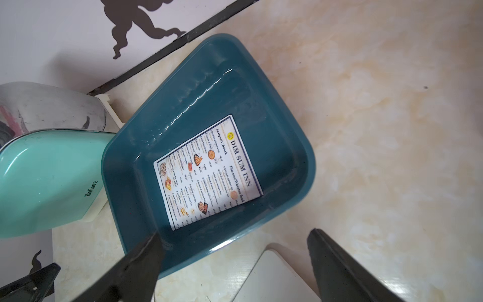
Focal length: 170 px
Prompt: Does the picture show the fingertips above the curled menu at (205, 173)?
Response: no

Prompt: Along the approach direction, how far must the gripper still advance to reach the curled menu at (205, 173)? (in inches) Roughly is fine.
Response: 8

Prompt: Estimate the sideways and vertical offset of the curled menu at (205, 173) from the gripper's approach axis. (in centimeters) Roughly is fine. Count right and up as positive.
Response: -6, -10

